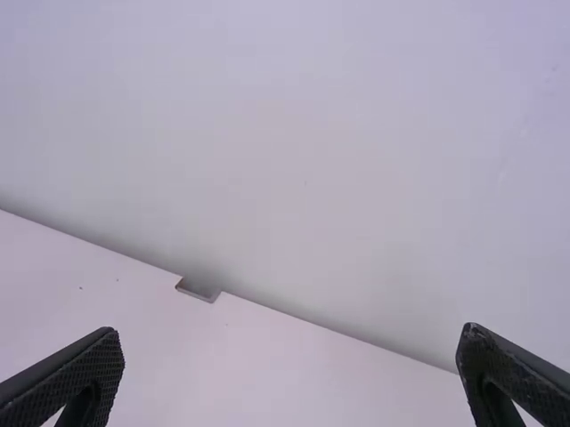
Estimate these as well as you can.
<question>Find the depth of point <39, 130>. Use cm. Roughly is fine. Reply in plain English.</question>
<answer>In camera coordinates, point <39, 130> has a depth of 54cm.</answer>
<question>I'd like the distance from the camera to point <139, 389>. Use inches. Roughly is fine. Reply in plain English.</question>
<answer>Relative to the camera, point <139, 389> sits at a depth of 15in.</answer>
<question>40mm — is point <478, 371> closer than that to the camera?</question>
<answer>No.</answer>
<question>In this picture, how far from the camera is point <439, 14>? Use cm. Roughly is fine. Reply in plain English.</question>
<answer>Point <439, 14> sits 33cm from the camera.</answer>
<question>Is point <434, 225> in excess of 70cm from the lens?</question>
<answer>No.</answer>
